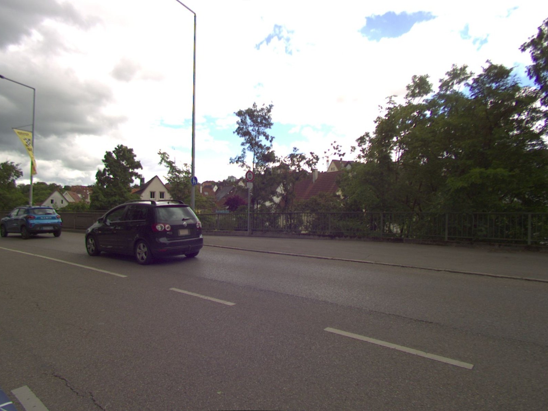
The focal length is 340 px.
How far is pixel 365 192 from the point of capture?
16211 mm

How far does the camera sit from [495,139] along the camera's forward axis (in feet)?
42.9

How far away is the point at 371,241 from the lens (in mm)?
14390

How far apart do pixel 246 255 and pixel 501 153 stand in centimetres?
1025

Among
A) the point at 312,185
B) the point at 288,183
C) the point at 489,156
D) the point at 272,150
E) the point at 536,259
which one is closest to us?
the point at 536,259

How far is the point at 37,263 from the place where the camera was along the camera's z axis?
27.7 ft

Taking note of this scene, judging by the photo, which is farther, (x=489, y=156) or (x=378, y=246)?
(x=489, y=156)

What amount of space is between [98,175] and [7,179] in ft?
61.0

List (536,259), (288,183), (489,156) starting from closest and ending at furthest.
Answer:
1. (536,259)
2. (489,156)
3. (288,183)

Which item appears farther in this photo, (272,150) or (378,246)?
(272,150)

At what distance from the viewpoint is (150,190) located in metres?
58.5

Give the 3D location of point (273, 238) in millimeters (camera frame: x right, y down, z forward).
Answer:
(-67, 1592, 16974)

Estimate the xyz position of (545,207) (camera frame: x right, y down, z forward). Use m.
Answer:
(8.78, 0.06, 11.80)

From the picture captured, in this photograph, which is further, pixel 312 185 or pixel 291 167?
pixel 312 185

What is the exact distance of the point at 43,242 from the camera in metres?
13.7

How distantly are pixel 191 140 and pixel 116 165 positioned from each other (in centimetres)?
1708

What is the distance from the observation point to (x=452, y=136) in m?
14.7

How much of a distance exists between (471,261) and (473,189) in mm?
4491

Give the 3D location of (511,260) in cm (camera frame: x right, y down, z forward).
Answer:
(598, 135, 913)

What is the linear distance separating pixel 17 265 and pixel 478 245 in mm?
13953

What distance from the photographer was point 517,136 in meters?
11.6

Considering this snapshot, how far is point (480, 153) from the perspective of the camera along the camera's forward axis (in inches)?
531

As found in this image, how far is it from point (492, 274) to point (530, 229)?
6.44 meters
